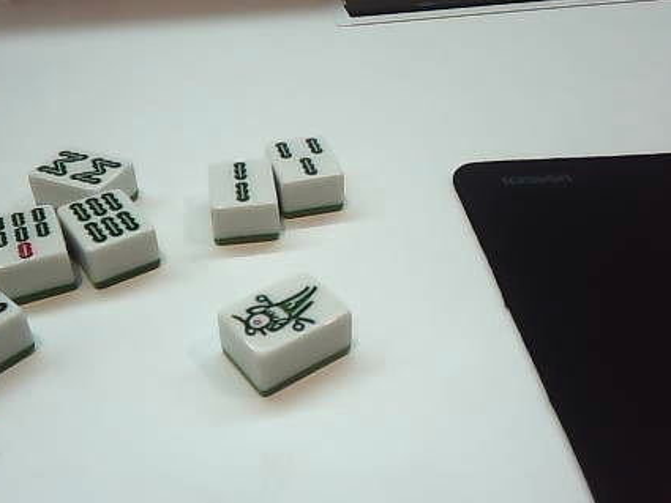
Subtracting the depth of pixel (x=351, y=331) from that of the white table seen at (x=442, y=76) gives 20.7 centimetres.
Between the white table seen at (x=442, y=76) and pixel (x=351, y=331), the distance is 26.8 centimetres.
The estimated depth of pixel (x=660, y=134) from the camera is 43.2 centimetres.
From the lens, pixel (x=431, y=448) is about 25.1 centimetres away.
